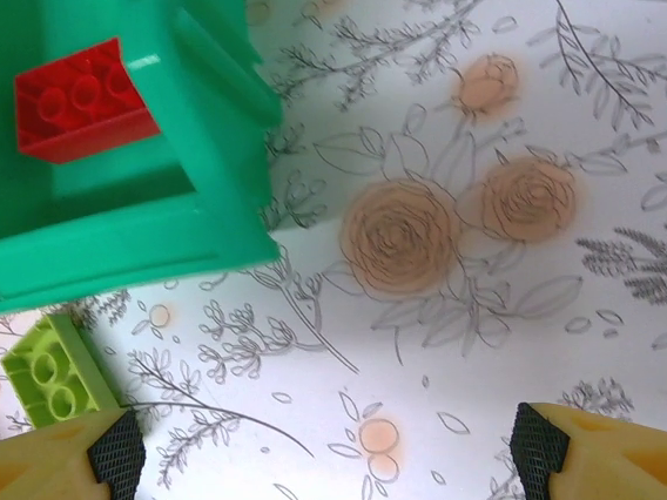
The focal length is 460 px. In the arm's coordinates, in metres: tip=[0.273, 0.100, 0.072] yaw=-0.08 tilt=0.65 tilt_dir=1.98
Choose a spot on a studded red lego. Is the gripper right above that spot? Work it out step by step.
Studded red lego: at (85, 99)
Spot straight below the gripper: (386, 383)
Gap right in the image ≈ -0.102 m
Gap up in the image ≈ 0.102 m
Image right, in the arm's axes = (cos(yaw), sin(yaw)) = (cos(-0.08), sin(-0.08)) = (0.997, -0.080)
Image up, in the arm's axes = (-sin(yaw), cos(yaw)) = (0.080, 0.997)
Move = gap right × image right + gap up × image up = -0.102 × (0.997, -0.080) + 0.102 × (0.080, 0.997) = (-0.094, 0.110) m
Target = tip + move = (0.273, 0.100) + (-0.094, 0.110) = (0.179, 0.210) m
Distance to move = √((-0.094)² + 0.110²) = 0.145 m
Lined up (within 0.02 m)? 0.145 ≥ 0.02, so no
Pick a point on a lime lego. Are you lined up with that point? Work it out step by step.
Lime lego: at (55, 366)
Spot straight below the gripper: (386, 383)
Gap right in the image ≈ -0.129 m
Gap up in the image ≈ 0.003 m
Image right, in the arm's axes = (cos(yaw), sin(yaw)) = (cos(-0.08), sin(-0.08)) = (0.997, -0.080)
Image up, in the arm's axes = (-sin(yaw), cos(yaw)) = (0.080, 0.997)
Move = gap right × image right + gap up × image up = -0.129 × (0.997, -0.080) + 0.003 × (0.080, 0.997) = (-0.128, 0.013) m
Target = tip + move = (0.273, 0.100) + (-0.128, 0.013) = (0.145, 0.113) m
Distance to move = √((-0.128)² + 0.013²) = 0.129 m
Lined up (within 0.02 m)? 0.129 ≥ 0.02, so no
